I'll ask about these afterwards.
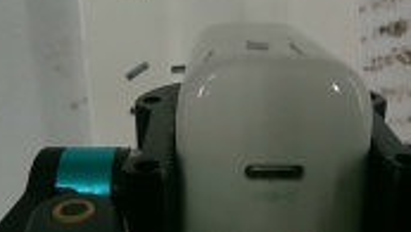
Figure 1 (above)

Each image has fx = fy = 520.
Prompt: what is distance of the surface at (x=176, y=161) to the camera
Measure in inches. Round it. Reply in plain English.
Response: Measured from the camera, the surface at (x=176, y=161) is 3 in away.

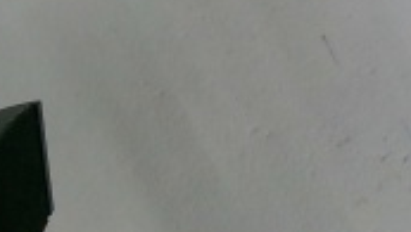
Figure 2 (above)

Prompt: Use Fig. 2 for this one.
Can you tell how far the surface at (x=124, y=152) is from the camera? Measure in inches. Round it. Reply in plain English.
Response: The camera is separated from the surface at (x=124, y=152) by 8 in.

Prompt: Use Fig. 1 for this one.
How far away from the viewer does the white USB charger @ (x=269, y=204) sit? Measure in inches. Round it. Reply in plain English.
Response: Along the camera's viewing axis, the white USB charger @ (x=269, y=204) is 3 in out.

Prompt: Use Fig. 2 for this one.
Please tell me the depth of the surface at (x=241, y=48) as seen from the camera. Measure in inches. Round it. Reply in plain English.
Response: The surface at (x=241, y=48) is at a depth of 8 in.

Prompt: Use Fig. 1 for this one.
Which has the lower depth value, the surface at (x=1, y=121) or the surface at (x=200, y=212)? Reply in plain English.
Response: Depth-wise, of the surface at (x=1, y=121) and the surface at (x=200, y=212), the nearer is the surface at (x=200, y=212).

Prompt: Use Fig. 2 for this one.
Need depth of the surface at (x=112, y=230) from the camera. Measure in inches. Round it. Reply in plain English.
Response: The depth at the surface at (x=112, y=230) is 8 in.

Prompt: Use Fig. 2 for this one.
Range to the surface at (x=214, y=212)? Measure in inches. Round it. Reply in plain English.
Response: The camera sees the surface at (x=214, y=212) at a depth of 8 in.

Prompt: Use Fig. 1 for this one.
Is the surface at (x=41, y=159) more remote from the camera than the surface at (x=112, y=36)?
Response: no

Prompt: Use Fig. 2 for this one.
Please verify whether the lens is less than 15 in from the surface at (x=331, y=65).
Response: yes

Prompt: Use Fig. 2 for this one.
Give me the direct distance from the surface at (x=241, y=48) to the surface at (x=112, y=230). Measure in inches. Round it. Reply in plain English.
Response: Straight-line distance, the surface at (x=241, y=48) to the surface at (x=112, y=230): 3 in.

